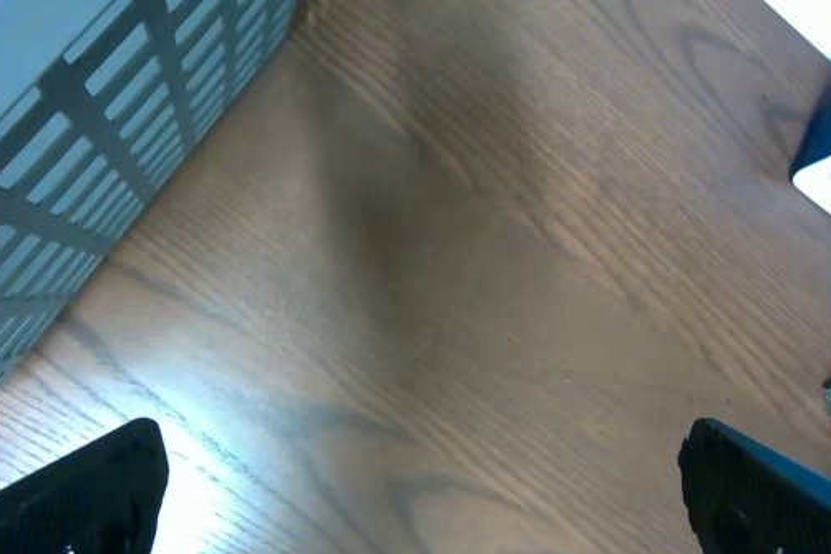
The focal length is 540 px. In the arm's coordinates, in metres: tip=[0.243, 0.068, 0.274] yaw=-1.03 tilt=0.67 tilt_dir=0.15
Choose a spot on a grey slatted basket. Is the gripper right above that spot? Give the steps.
Grey slatted basket: pixel (0, 244)
Going straight down, the gripper lands at: (294, 369)
Error right in the image ~ -0.114 m
Error up in the image ~ 0.051 m
Image right, in the arm's axes = (cos(yaw), sin(yaw)) = (cos(-1.03), sin(-1.03)) = (0.515, -0.857)
Image up, in the arm's axes = (-sin(yaw), cos(yaw)) = (0.857, 0.515)
Move = error right * image right + error up * image up = -0.114 * (0.515, -0.857) + 0.051 * (0.857, 0.515) = (-0.015, 0.124) m
New position = tip + move = (0.243, 0.068) + (-0.015, 0.124) = (0.228, 0.192) m
Distance to move = sqrt((-0.015)**2 + 0.124**2) = 0.125 m
Lined up (within 0.02 m)? 0.125 >= 0.02, so no
